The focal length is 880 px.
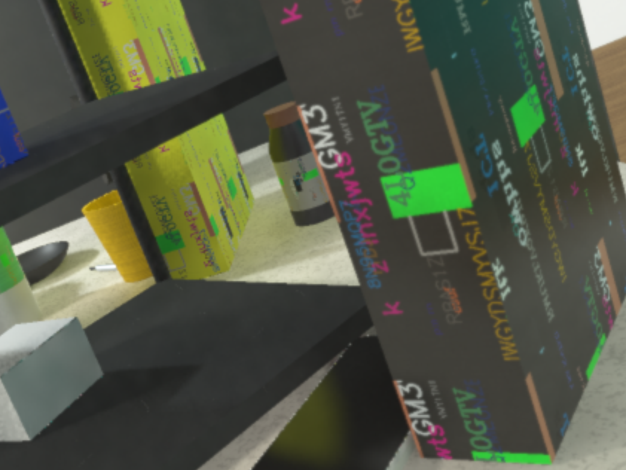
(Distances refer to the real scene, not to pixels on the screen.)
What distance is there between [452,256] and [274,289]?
280 millimetres

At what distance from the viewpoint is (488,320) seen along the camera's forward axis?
345mm

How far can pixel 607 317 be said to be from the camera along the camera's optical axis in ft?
1.447

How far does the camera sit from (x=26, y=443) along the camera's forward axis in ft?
1.643

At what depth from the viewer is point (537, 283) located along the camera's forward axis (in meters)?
0.371

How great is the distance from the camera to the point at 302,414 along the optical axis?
1.458 ft

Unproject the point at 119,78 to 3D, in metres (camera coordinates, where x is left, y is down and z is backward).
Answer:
(0.151, -0.123, -0.677)

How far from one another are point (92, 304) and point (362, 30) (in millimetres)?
516

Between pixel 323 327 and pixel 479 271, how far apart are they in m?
0.195

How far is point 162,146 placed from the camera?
0.694 m

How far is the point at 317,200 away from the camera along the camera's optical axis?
0.762m

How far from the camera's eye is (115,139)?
0.411 meters

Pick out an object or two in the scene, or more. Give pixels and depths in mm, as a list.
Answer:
- phone [333,448]: 406 mm
- box [21,381]: 502 mm

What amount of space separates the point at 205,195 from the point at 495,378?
411 millimetres

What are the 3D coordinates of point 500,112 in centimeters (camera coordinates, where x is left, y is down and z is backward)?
(-7.4, -4.9, -36.0)
